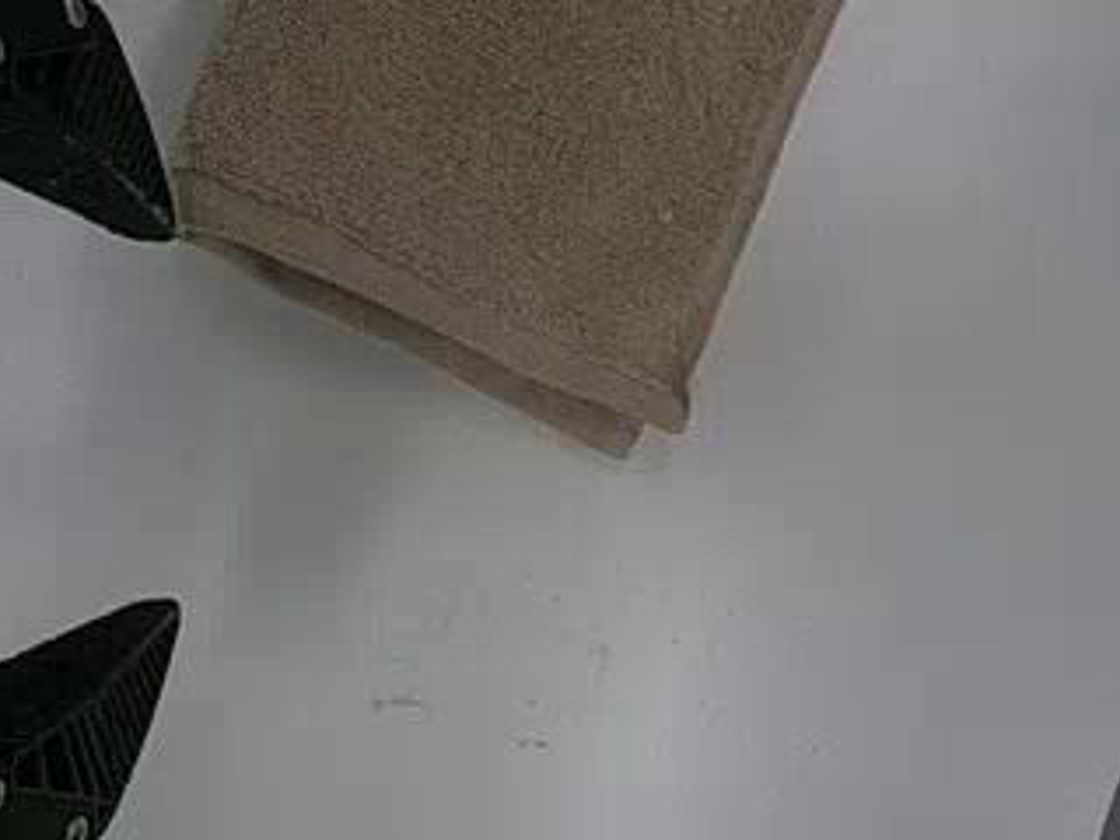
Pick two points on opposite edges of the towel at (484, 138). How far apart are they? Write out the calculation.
True size ≈ 17.0 cm
Edge pixels: (217, 40), (746, 235)
Apparent size = sqrt((746 - 217)^2 + (235 - 40)^2) = 564 px
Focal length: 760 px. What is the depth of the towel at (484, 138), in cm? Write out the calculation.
Distance = focal length * true size / apparent size = 760 * 17.0 / 564 = 22.9 cm
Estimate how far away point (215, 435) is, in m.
0.216
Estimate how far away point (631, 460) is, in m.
0.252
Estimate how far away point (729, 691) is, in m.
0.270
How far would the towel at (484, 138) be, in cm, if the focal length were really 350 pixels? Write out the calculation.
Distance = focal length * true size / apparent size = 350 * 17.0 / 564 = 10.5 cm
